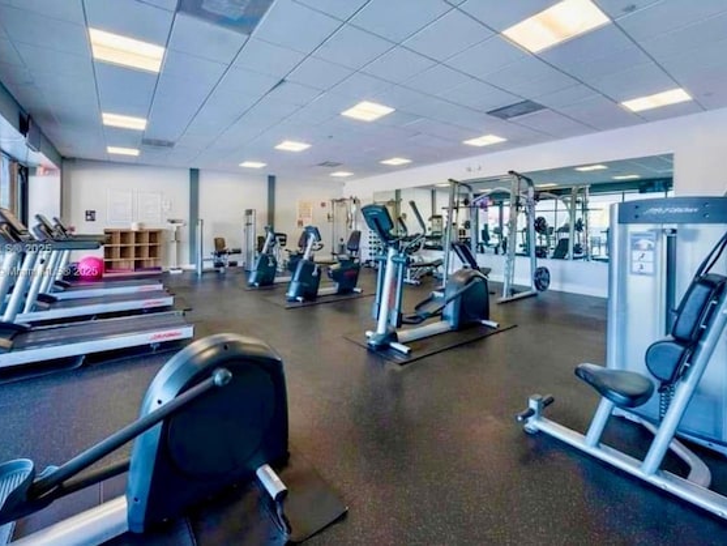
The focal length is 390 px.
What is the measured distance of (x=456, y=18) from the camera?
2.91 meters

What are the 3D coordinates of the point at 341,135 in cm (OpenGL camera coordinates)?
(-38, 231, -649)

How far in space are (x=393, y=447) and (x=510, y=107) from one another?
15.0ft

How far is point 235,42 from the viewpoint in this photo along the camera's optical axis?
3266mm

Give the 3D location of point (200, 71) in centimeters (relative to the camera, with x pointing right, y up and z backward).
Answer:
(-164, 202, -385)

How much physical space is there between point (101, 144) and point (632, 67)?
26.7ft

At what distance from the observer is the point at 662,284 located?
7.14 ft

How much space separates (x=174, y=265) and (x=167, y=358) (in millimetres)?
7331

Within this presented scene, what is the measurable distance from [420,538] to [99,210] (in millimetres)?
10110

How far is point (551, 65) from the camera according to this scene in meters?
3.77

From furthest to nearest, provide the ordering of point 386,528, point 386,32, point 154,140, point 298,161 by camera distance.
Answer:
point 298,161, point 154,140, point 386,32, point 386,528

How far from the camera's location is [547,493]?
1.70 m

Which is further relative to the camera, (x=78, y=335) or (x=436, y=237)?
(x=436, y=237)

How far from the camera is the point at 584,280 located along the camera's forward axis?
6.79m

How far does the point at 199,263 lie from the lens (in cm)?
893

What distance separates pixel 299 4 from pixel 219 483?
9.79ft

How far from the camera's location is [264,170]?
10161mm

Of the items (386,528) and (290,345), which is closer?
(386,528)

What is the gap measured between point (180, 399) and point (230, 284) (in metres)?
6.77

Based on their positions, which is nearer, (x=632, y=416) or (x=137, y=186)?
(x=632, y=416)

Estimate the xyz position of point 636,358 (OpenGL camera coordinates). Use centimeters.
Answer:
(157, -49, -228)

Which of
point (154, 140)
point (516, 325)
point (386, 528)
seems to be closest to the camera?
point (386, 528)

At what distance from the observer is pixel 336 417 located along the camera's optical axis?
7.73 feet
